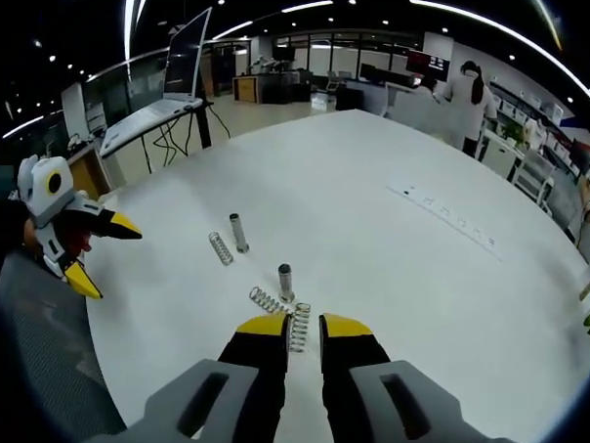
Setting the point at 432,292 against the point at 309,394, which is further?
the point at 432,292

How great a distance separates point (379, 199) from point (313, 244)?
16.4cm

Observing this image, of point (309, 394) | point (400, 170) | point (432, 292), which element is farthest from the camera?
point (400, 170)

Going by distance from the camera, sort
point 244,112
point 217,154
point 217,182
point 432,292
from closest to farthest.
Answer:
point 432,292 → point 217,182 → point 217,154 → point 244,112

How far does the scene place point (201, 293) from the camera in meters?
0.214

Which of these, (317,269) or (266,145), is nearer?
(317,269)

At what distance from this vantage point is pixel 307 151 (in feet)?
1.617

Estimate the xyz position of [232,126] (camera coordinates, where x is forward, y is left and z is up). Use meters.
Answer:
(3.110, 1.043, 1.589)

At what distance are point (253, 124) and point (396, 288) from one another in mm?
3473

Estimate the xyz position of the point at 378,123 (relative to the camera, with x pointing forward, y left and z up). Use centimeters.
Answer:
(74.9, -34.6, 41.1)

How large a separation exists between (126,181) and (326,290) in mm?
2703

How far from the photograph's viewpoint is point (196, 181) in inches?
15.43

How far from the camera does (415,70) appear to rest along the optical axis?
2.045 m

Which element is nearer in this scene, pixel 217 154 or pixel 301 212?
pixel 301 212

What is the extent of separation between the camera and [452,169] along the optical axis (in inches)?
19.07

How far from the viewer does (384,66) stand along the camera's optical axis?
3.830 m

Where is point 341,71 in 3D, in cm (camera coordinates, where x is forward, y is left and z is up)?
(443.7, -122.1, 405.1)

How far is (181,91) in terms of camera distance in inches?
15.53

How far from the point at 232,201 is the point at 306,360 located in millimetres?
267

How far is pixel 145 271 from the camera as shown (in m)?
0.230

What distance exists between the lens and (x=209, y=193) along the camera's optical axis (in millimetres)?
360

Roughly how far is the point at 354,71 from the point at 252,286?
236.18 inches

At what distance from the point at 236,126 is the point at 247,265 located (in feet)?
11.146
